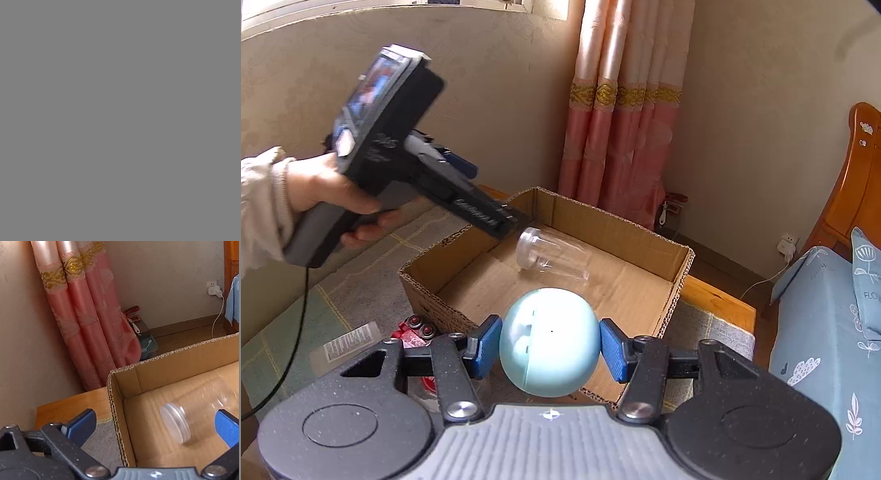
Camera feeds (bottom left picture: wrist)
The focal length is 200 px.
distance camera to the spot at (x=195, y=278) (m): 1.17
camera range gap the spot at (x=134, y=348) over the spot at (x=72, y=334) (m): 0.45
the spot at (x=120, y=443) distance from viewpoint (m): 0.20
sensor-to-spot at (x=137, y=474) distance (m): 0.06
the spot at (x=84, y=261) depth (from camera) (m): 0.54
d(the spot at (x=137, y=474), the spot at (x=195, y=278)) (m): 1.33
